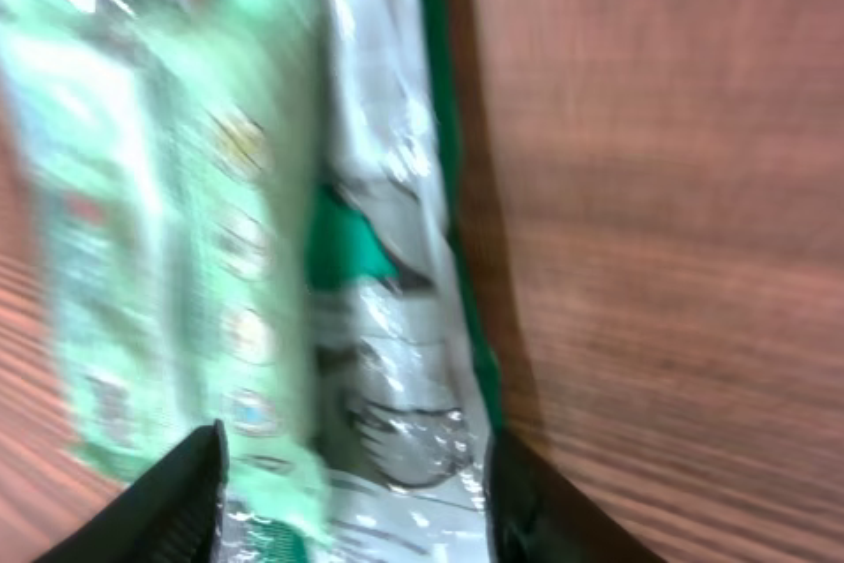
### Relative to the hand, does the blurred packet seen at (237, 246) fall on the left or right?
left

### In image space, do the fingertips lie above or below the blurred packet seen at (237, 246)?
below

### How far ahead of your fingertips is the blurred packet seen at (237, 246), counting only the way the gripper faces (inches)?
1.2 inches

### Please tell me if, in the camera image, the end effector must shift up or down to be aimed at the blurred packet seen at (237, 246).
up

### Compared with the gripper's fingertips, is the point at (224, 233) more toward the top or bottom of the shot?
top

